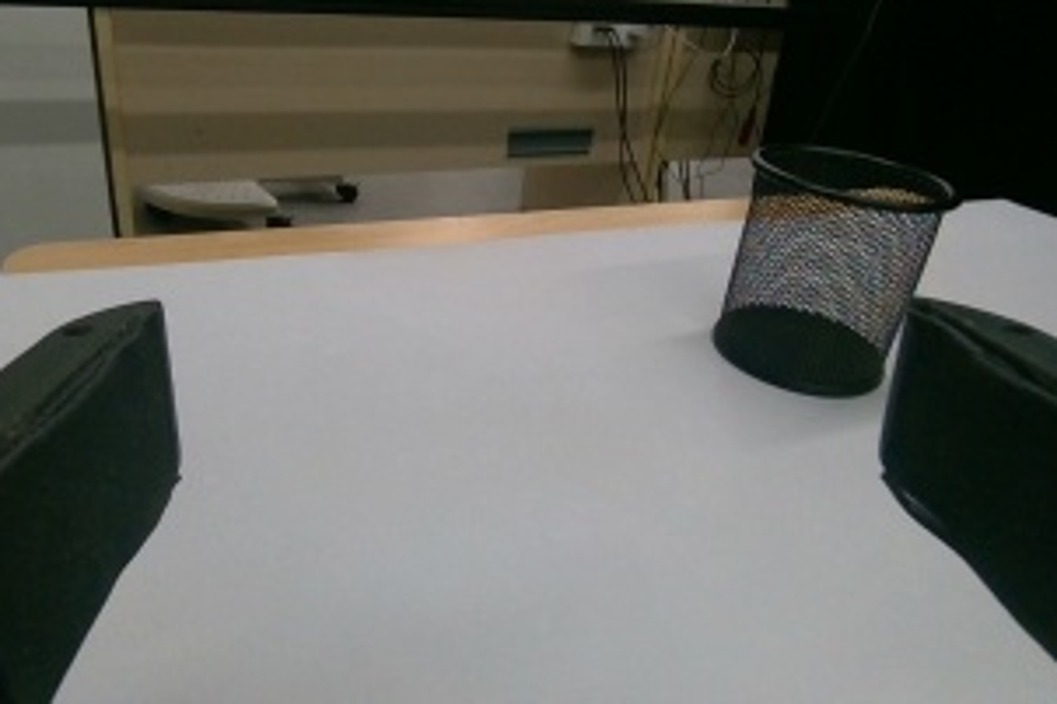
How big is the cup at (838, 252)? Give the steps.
Real size ~ 12.6 cm
Opposite edges: (807, 394), (861, 155)
Size in the image = sqrt((861 - 807)**2 + (394 - 155)**2) = 245 px
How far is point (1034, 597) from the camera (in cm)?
6.9
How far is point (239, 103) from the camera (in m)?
1.423
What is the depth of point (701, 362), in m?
0.377
